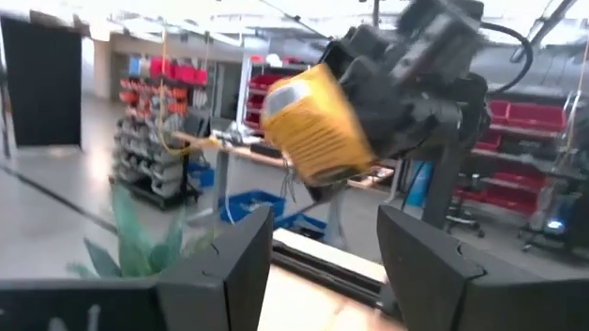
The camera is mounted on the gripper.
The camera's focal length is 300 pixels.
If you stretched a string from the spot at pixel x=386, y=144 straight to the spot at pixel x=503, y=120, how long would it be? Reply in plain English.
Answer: Estimated: 4.44 m.
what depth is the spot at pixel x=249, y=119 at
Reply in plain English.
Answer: 5.33 m or so.
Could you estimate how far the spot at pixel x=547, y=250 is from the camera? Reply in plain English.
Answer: The spot at pixel x=547, y=250 sits about 3.30 m away.
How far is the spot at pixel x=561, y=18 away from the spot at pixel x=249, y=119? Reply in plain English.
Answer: approx 4.25 m
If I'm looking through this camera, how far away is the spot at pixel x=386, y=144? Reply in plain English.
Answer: It's about 0.23 m away.
